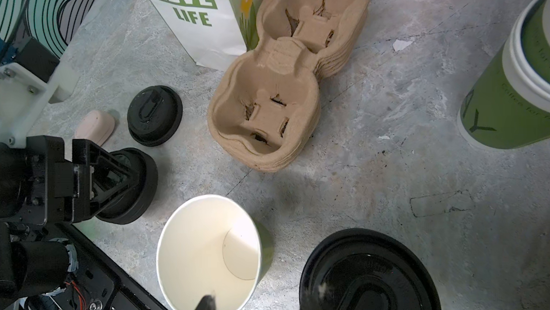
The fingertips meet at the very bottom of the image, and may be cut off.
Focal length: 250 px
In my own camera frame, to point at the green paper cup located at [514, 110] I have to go up.
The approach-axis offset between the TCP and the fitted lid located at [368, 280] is 4.8 centimetres.
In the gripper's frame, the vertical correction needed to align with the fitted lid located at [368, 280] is 4.3 centimetres down.
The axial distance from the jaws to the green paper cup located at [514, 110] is 11.4 centimetres.
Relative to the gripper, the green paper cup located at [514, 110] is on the right.
